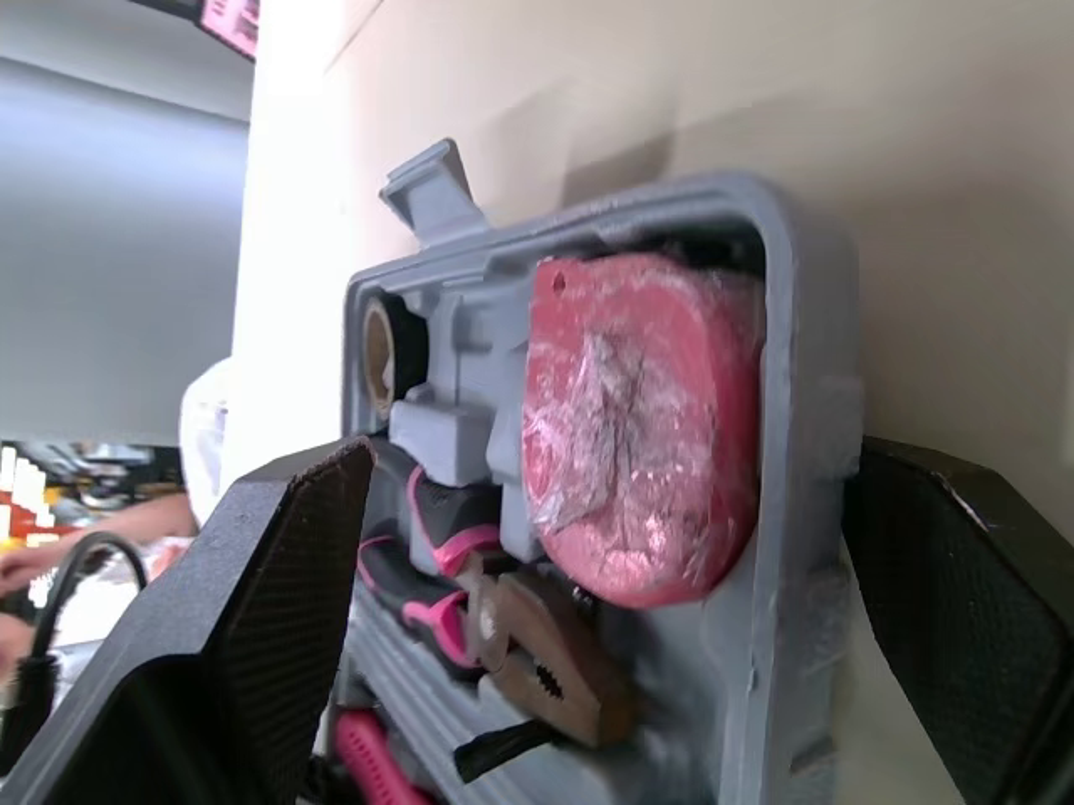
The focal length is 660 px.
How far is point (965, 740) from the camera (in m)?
0.068
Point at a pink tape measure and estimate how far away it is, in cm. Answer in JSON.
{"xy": [640, 436], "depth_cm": 9.1}
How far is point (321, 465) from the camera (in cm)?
8.4
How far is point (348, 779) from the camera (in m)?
0.221
